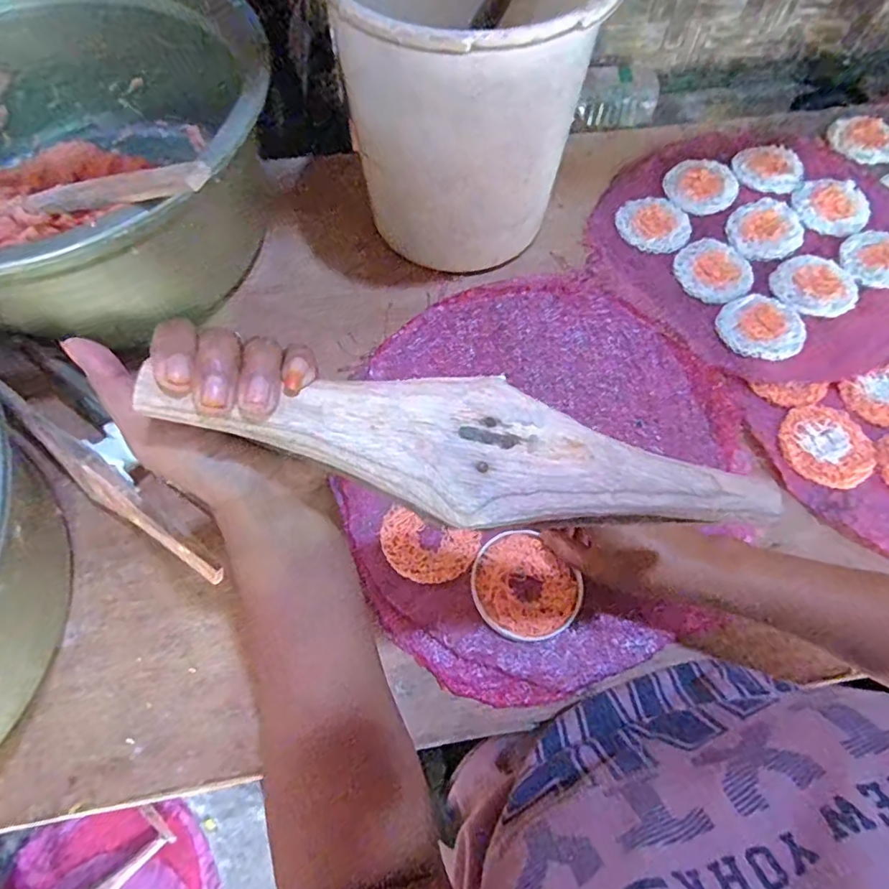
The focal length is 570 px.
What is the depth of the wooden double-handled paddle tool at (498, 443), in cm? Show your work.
Edges: (135, 382), (779, 513)
Actual size across the view ≈ 29.4 cm
Apparent size = √((779 − 135)² + (513 − 382)²) = 657 px
Distance from the camera = focal length × actual size / apparent size = 570 × 29.4 / 657 = 25.5 cm
